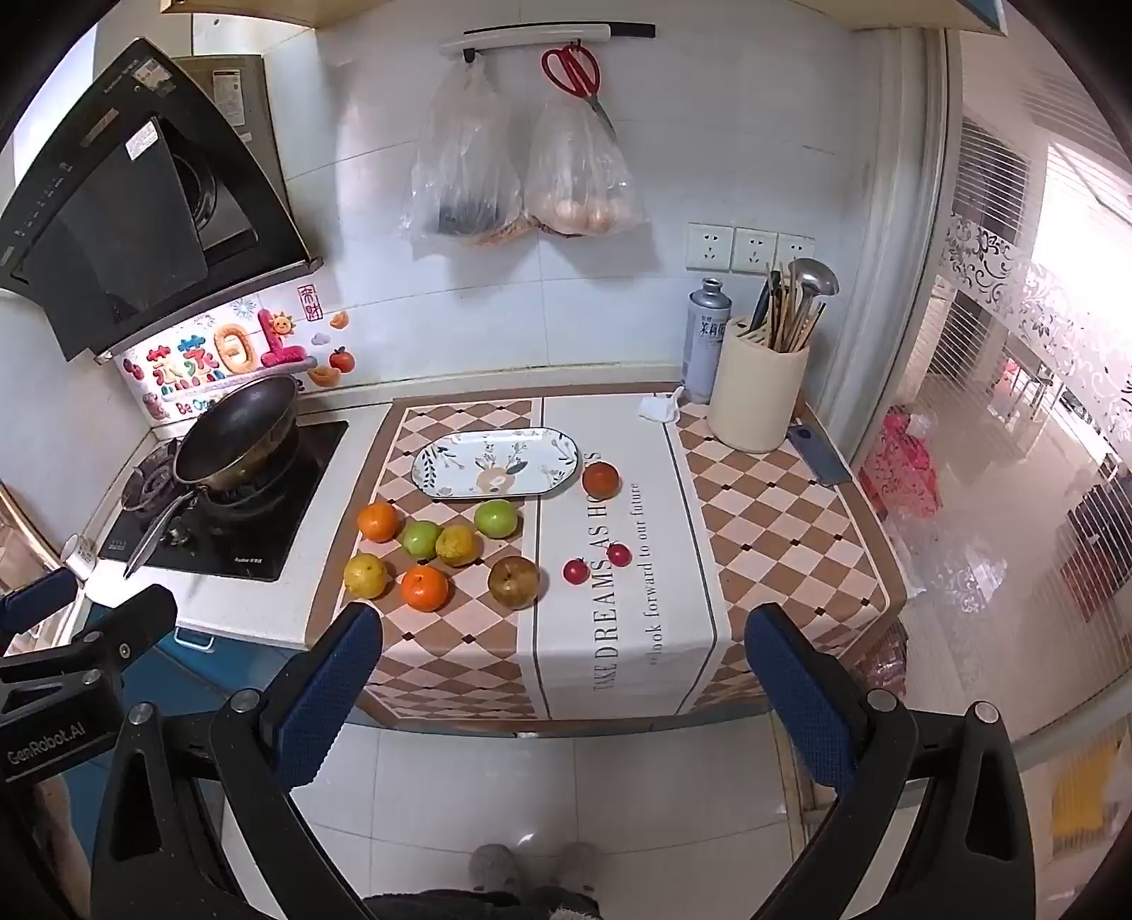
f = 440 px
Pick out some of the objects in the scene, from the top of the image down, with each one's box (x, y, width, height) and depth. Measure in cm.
1. clear plastic bag: [402, 57, 120, 188], 51.8 cm
2. clear plastic bag: [526, 97, 119, 139], 53.1 cm
3. metal spray can: [682, 278, 50, 125], 69.9 cm
4. beige utensil holder: [707, 320, 102, 134], 65.0 cm
5. red small fruit: [328, 347, 28, 27], 84.2 cm
6. black frying pan: [125, 374, 173, 203], 74.4 cm
7. black gas stove: [99, 422, 248, 160], 65.0 cm
8. white floral tray: [411, 428, 168, 71], 73.9 cm
9. brown round fruit: [582, 461, 38, 40], 65.4 cm
10. green fruit: [474, 499, 45, 40], 61.4 cm
11. orange fruit: [357, 501, 43, 42], 61.7 cm
12. green fruit: [400, 521, 41, 39], 58.8 cm
13. yellow fruit: [436, 523, 44, 44], 57.5 cm
14. red small fruit: [606, 543, 27, 25], 58.7 cm
15. yellow fruit: [344, 553, 45, 46], 53.7 cm
16. brown round fruit: [487, 556, 54, 53], 52.1 cm
17. red small fruit: [562, 558, 27, 27], 57.0 cm
18. orange fruit: [401, 565, 48, 47], 53.2 cm

